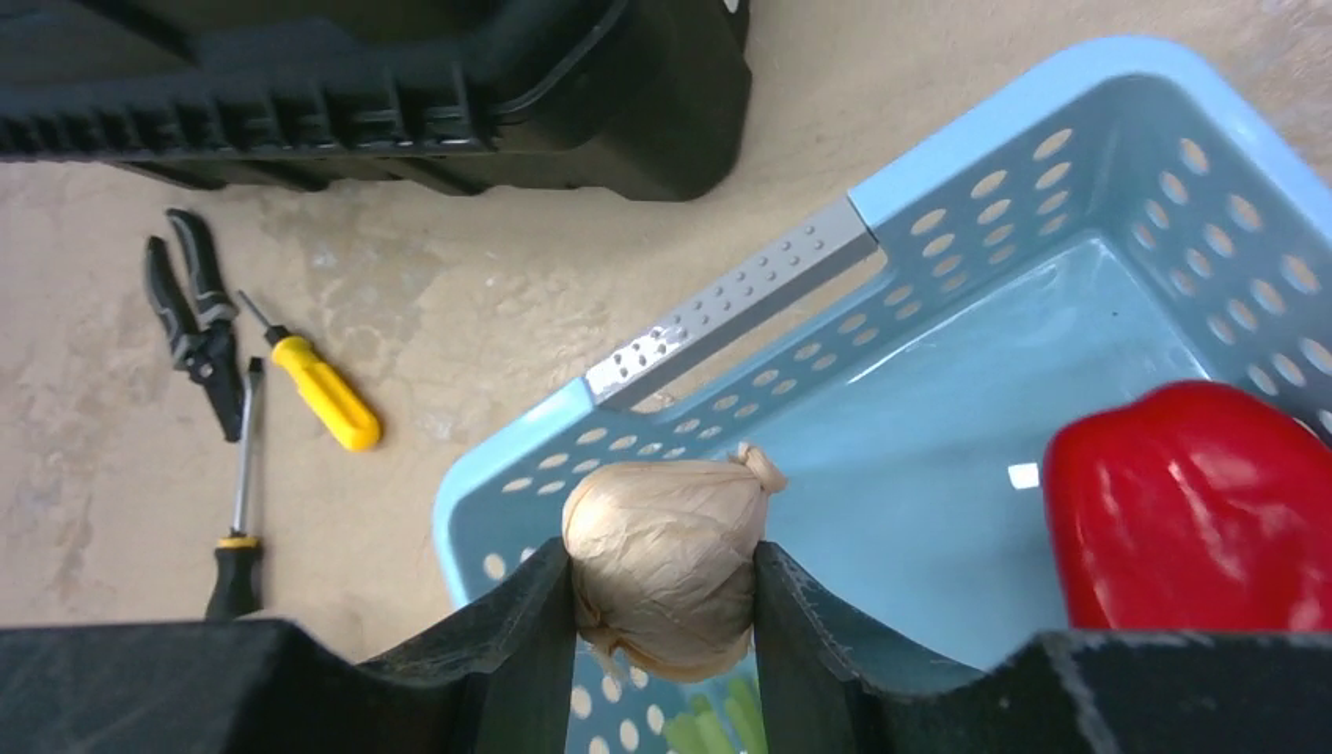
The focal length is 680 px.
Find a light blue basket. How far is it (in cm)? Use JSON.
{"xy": [724, 307], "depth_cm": 16.1}
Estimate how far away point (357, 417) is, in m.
0.322
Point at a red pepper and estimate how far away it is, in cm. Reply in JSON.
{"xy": [1196, 503], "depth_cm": 13.8}
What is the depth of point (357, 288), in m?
0.353
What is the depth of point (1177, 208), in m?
0.153
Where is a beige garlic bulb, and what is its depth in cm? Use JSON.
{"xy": [666, 542], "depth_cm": 12.7}
